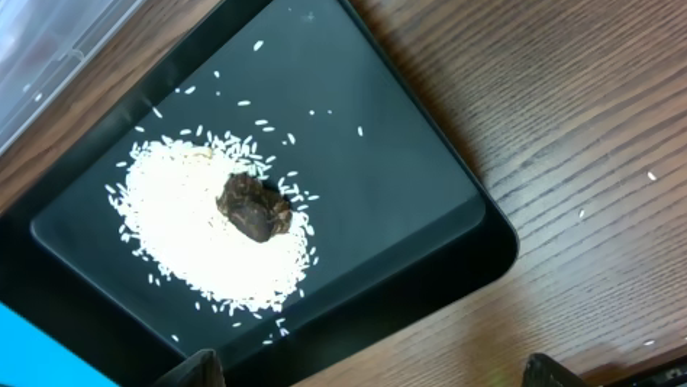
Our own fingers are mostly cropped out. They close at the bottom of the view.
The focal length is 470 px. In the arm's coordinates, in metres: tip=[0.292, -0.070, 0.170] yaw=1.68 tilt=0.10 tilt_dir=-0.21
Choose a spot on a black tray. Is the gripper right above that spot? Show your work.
Black tray: at (389, 119)
Going straight down, the gripper lands at: (382, 104)
Error right in the image ≈ 0.004 m
Error up in the image ≈ -0.008 m
Image right, in the arm's axes = (cos(yaw), sin(yaw)) = (cos(1.68), sin(1.68)) = (-0.109, 0.994)
Image up, in the arm's axes = (-sin(yaw), cos(yaw)) = (-0.994, -0.109)
Move = error right · image right + error up · image up = 0.004 · (-0.109, 0.994) + (-0.008) · (-0.994, -0.109) = (0.008, 0.005) m
Target = tip + move = (0.292, -0.070) + (0.008, 0.005) = (0.300, -0.065) m
Length of the move = √(0.008² + 0.005²) = 0.009 m
Lined up (within 0.02 m)? 0.009 < 0.02, so yes
